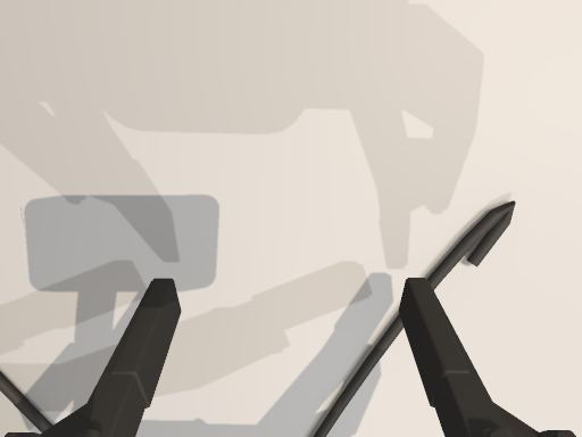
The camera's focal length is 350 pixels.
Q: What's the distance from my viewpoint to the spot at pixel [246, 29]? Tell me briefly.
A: 0.125 m from the camera.
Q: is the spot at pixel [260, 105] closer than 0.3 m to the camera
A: yep
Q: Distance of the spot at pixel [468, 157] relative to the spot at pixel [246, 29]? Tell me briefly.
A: I get 0.094 m.
